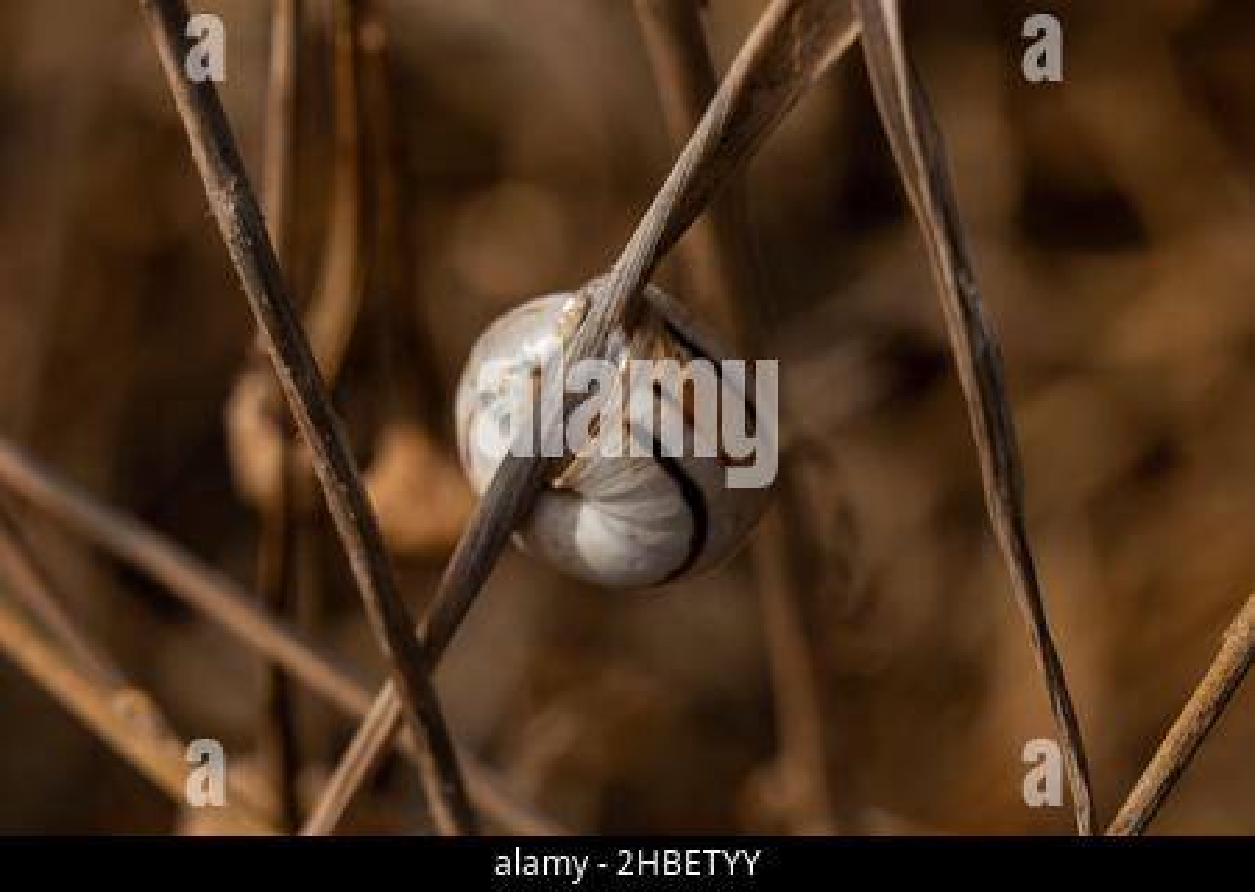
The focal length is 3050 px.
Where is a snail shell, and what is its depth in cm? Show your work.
Pixel: (614, 486)
Opposite edges: (495, 321), (709, 567)
Size in pixels = sqrt((709 - 495)^2 + (567 - 321)^2) = 326 px
Real size ≈ 1.5 cm
Distance = focal length * real size / size in pixels = 3050 * 1.5 / 326 = 14.0 cm
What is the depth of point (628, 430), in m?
0.138
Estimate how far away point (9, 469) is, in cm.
17.1
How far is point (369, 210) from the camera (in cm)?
17.2
